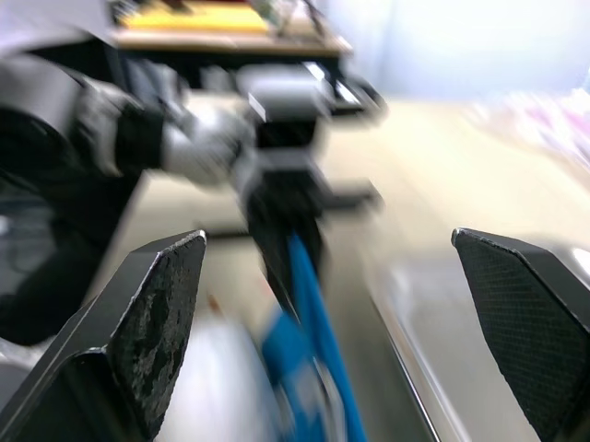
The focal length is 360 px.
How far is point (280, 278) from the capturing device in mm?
196

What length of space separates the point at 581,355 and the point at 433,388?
169 millimetres

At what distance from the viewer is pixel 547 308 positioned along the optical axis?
0.065m

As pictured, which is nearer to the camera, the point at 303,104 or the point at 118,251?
the point at 303,104

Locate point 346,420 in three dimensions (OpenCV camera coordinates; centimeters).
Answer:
(1.9, 7.6, 13.4)

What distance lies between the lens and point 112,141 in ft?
0.896

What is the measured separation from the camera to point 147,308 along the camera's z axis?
6.5 cm

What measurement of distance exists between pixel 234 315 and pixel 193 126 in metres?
0.150

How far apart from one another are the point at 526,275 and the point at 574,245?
0.348 meters

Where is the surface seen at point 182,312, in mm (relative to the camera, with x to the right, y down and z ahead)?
(-26, 22, 83)

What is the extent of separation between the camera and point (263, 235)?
22.4 centimetres

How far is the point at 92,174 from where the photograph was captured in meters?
0.291

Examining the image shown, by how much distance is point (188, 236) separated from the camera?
9.2 cm

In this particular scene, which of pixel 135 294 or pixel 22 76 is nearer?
pixel 135 294

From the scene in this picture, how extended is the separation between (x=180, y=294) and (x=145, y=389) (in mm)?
22

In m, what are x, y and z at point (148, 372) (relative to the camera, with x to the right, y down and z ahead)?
(-0.026, 0.028, 0.065)

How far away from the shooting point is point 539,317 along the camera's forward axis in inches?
2.62

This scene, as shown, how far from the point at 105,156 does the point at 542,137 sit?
22.56 inches

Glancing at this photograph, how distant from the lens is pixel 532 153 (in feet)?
1.754

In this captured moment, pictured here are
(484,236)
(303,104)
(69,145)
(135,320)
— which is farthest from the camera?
(69,145)

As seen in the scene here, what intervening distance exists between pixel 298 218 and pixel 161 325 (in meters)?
0.156

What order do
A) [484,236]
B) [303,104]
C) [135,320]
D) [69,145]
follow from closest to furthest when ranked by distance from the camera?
[135,320] → [484,236] → [303,104] → [69,145]

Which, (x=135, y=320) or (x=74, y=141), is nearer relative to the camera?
(x=135, y=320)
